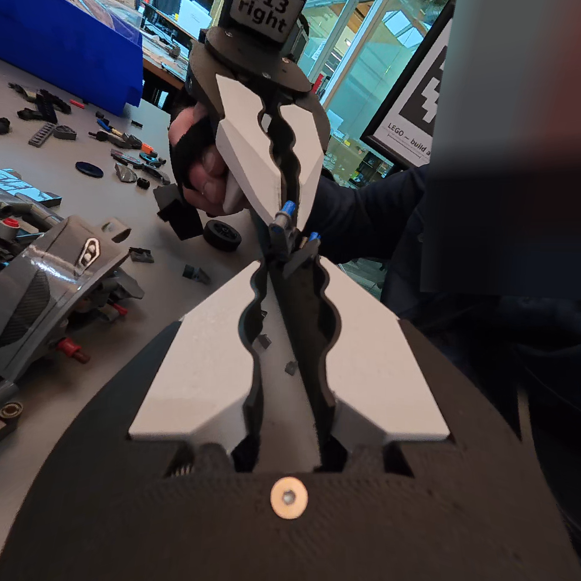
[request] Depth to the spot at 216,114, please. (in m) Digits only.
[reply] 0.15
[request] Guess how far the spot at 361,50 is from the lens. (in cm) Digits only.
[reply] 376
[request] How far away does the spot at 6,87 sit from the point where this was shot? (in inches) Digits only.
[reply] 13
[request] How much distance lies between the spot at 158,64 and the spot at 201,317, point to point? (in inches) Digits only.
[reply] 69
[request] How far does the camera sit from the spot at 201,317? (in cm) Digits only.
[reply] 10
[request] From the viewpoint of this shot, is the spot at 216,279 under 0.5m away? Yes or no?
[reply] yes
